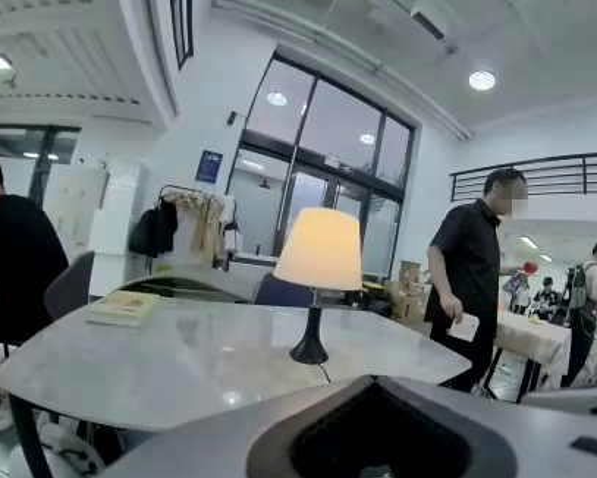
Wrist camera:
### Which is nearer to us in this shot, the surface at column 277, row 140 or the surface at column 456, row 226?
surface at column 456, row 226

### Distance of the surface at column 407, row 82 from camera < 600 centimeters? Return a boolean.
true

### Please identify which of the surface at column 480, row 148 and the surface at column 549, row 118 is nearest the camera.
surface at column 549, row 118

### Identify whichever of the surface at column 294, row 186 and the surface at column 499, row 396 lies farther from the camera.
surface at column 294, row 186

### how far the surface at column 549, row 118 from the surface at column 499, row 396
I need it in centimetres. Number only.
541

### Find the real distance, not the image one, between the surface at column 407, row 82 and the surface at column 277, row 140. I need it in centimetres. Number only.
284

